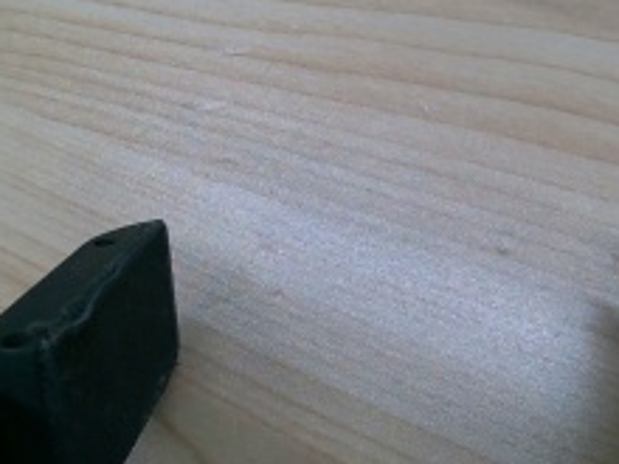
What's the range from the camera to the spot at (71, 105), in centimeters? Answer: 13.0 centimeters
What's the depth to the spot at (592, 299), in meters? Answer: 0.102 meters
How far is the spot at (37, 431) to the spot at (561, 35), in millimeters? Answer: 124 millimeters
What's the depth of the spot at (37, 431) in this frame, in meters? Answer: 0.064 meters
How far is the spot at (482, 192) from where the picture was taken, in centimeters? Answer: 11.4 centimeters
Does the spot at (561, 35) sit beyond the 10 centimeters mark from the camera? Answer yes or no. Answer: yes
